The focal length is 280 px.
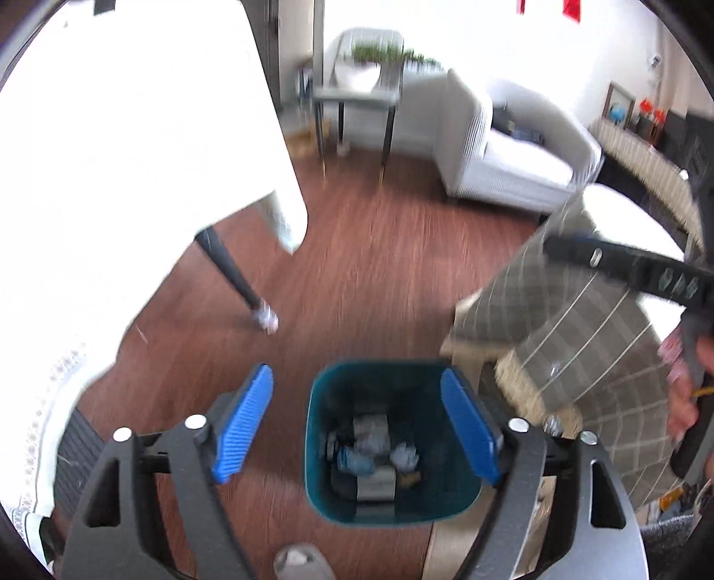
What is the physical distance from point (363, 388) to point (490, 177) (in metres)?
0.960

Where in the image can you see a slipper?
[299, 562]

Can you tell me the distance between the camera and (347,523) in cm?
22.9

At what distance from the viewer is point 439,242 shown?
3.232 feet

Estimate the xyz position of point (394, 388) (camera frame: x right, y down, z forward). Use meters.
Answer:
(0.069, 0.159, 0.451)

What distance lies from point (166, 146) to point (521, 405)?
0.488 meters

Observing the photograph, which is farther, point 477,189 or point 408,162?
point 408,162

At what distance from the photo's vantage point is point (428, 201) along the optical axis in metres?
1.169

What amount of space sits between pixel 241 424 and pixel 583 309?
300 millimetres

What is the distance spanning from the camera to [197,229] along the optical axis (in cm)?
28.6

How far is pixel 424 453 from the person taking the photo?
0.480 metres

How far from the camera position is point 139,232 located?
0.198m

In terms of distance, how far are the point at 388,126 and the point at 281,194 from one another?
0.931m

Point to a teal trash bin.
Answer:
(319,451)

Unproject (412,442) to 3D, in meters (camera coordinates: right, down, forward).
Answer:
(0.126, 0.322, 0.533)

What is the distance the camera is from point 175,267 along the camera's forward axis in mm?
856

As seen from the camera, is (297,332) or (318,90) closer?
(297,332)

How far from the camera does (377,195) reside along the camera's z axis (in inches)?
46.36
